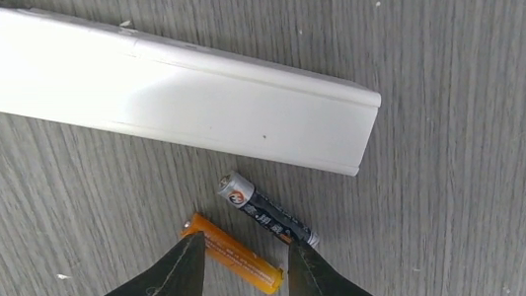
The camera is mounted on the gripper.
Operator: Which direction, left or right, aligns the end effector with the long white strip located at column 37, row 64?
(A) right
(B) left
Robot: B
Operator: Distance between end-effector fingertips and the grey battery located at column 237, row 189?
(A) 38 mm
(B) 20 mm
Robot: B
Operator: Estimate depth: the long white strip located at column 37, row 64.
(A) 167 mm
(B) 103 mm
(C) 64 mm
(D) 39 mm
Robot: B
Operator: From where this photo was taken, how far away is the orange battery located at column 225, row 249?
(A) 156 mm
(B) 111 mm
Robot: A
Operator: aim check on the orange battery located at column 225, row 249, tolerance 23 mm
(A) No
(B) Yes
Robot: B
